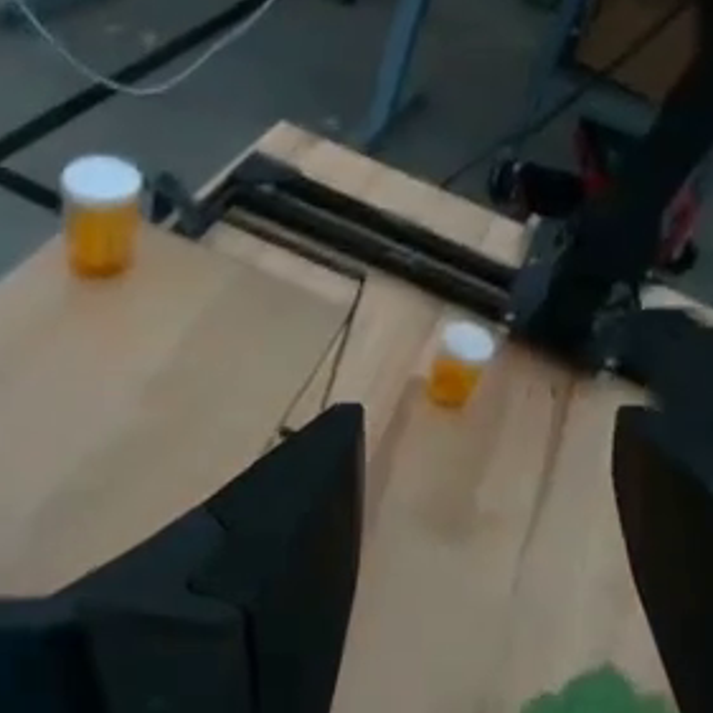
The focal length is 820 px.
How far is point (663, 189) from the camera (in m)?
0.679
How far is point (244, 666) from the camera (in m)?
0.057
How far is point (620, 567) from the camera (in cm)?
65.7
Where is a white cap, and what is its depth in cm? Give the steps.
Pixel: (102, 183)
Opposite edges: (62, 180), (140, 180)
Span in the image = 140 − 62 = 78 px
Actual span ≈ 4.4 cm
Depth = focal length × actual span ÷ span in the image = 820 × 4.4 ÷ 78 = 46.3 cm
